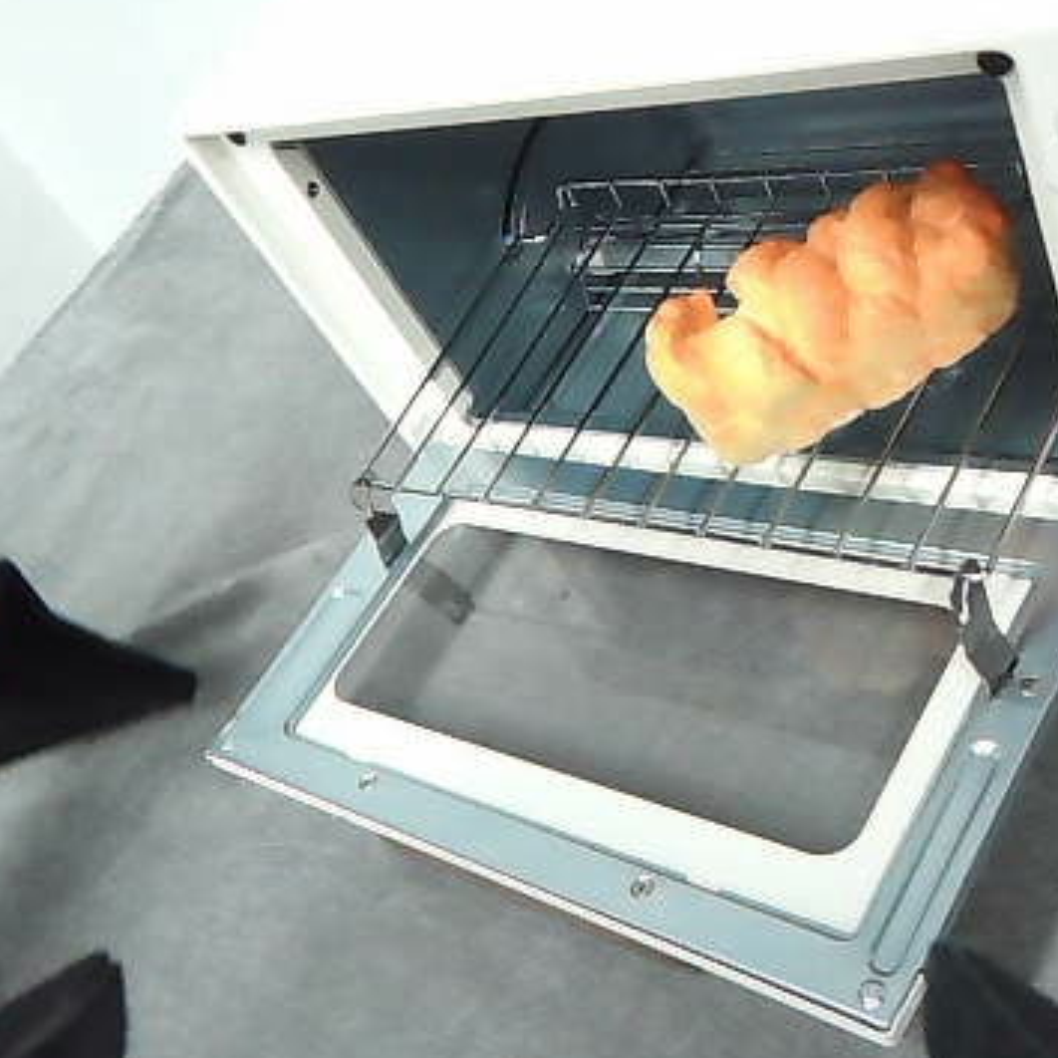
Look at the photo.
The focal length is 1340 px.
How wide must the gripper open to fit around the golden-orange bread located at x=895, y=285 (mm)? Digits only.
51
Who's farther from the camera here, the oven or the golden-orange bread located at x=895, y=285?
oven
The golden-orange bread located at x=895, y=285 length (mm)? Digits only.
100
